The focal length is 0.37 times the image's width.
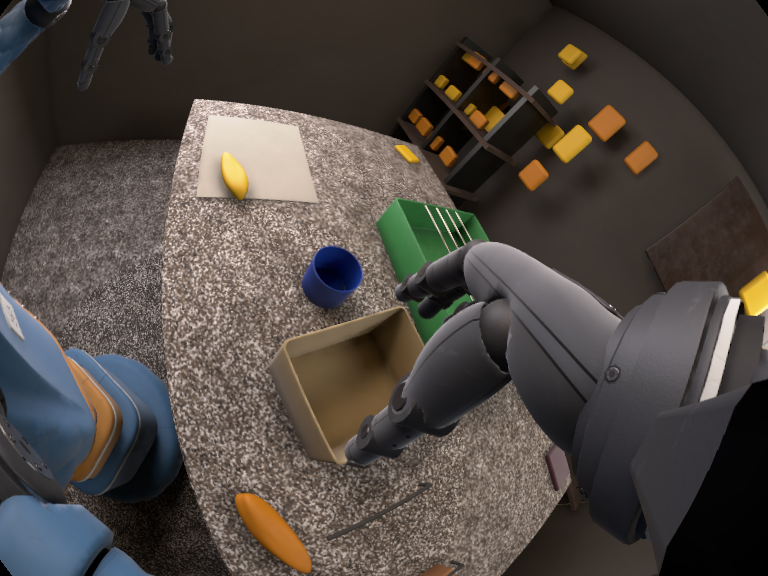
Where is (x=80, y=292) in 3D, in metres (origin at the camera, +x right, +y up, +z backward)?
(-1.430, -0.021, -0.782)

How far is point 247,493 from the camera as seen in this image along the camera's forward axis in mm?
360

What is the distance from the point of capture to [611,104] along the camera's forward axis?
43.13 inches

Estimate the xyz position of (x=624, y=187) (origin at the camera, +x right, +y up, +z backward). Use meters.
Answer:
(1.409, 0.589, -1.165)

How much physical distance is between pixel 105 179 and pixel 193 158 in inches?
48.23

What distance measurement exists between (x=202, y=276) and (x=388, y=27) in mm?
1889

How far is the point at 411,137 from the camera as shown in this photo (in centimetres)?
191.8

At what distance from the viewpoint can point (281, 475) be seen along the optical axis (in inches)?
17.06

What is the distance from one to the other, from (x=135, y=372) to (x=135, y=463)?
33.3 centimetres

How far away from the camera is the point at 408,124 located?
2.021 metres

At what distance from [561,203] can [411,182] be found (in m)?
1.066

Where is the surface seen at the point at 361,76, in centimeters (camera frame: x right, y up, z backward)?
(-16.0, 150.1, -162.1)

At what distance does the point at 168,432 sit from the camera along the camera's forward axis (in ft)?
2.249

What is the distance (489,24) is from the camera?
135.4 cm

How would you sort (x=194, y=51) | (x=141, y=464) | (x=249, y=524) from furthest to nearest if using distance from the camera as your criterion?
1. (x=194, y=51)
2. (x=141, y=464)
3. (x=249, y=524)

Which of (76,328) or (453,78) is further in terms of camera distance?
(453,78)

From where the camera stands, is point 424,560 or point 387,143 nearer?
point 424,560

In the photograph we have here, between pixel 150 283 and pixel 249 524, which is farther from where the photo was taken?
pixel 150 283

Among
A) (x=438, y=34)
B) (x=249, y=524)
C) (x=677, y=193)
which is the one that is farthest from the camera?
(x=438, y=34)

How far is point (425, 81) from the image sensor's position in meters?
1.736

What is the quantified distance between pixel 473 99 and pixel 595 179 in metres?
0.941

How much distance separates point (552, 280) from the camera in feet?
0.245

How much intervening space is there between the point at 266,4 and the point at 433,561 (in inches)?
95.84
